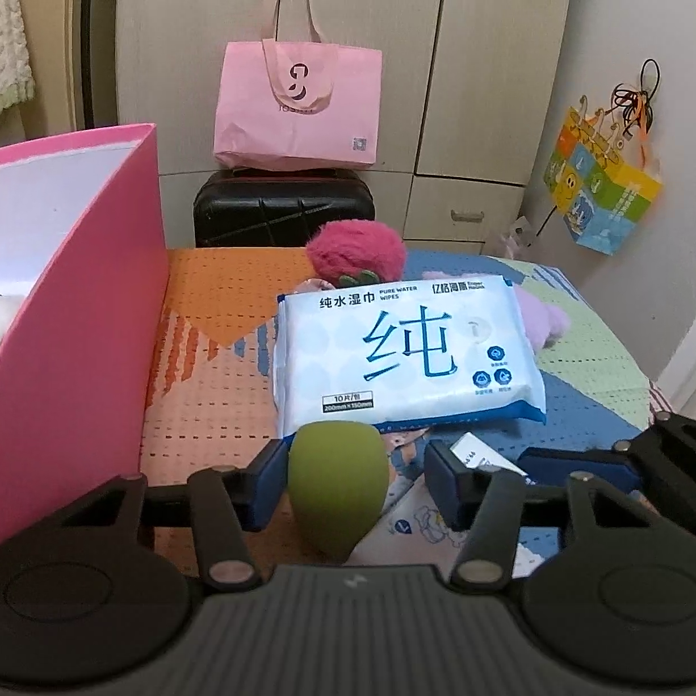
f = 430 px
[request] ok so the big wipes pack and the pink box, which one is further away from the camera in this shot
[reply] The big wipes pack
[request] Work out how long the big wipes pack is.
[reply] 124 millimeters
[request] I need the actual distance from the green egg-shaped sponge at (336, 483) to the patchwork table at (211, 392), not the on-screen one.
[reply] 98 millimeters
